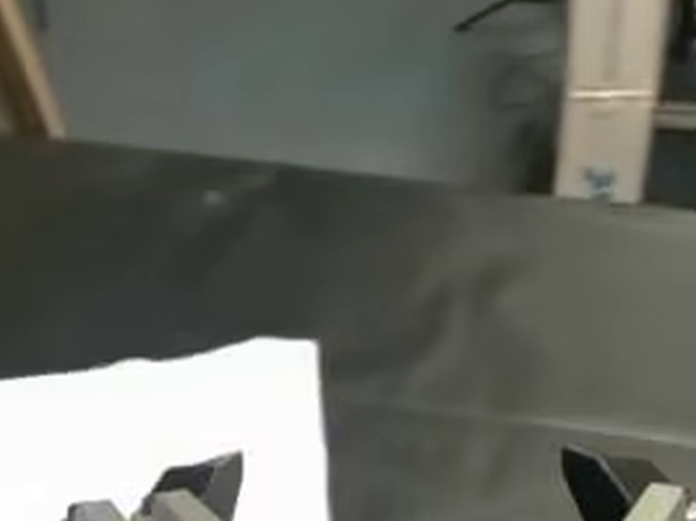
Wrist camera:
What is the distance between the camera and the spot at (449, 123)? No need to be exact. about 197 cm
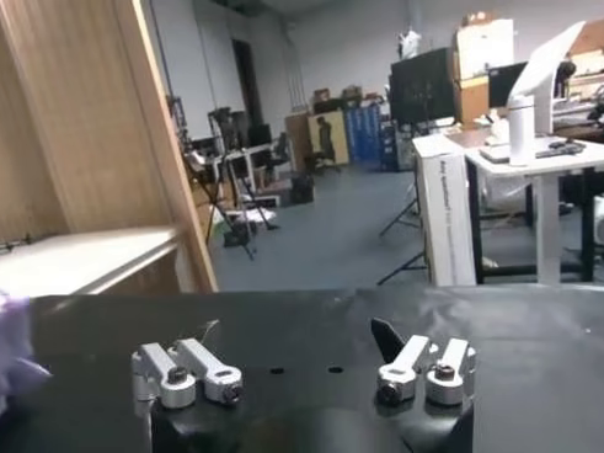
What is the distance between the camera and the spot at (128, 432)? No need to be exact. about 38 cm
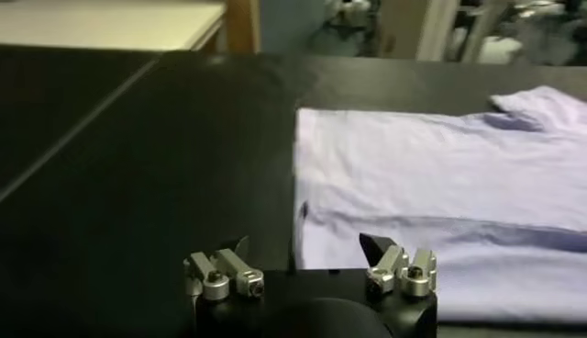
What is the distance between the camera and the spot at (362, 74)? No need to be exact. about 58 cm
